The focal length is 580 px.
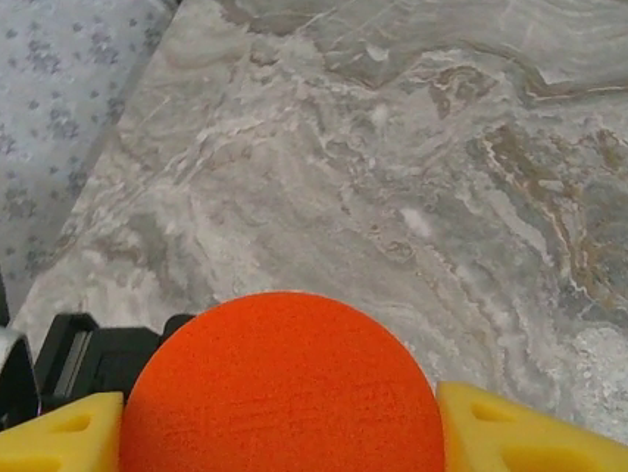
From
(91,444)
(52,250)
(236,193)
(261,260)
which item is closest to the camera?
(91,444)

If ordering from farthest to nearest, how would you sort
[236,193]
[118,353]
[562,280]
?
[236,193] > [562,280] > [118,353]

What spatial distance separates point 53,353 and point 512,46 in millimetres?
422

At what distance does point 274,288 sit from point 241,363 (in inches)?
15.79

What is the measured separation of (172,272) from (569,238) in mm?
349

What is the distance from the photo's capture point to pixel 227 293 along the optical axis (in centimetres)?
51.1

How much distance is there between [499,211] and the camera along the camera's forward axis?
41.5 centimetres

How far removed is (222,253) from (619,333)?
1.056ft

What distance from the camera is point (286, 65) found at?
0.59 meters

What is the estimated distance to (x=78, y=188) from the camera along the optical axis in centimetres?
75.5

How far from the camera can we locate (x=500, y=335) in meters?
0.38

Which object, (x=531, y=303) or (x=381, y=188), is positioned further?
(x=381, y=188)

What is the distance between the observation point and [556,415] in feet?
1.15

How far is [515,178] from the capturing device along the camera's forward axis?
16.48 inches

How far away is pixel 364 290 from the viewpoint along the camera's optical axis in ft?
1.46

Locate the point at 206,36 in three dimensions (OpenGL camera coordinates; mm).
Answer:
(-131, 244, -680)

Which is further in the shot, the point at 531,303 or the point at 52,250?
the point at 52,250

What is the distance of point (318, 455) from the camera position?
83mm

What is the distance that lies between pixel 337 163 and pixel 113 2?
1.471ft

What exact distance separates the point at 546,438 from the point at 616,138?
1.221ft

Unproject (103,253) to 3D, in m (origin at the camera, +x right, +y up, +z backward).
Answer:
(-0.232, -0.019, -0.620)

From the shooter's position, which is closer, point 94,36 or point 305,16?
point 305,16

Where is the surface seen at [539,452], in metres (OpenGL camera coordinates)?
(0.028, -0.027, -0.075)
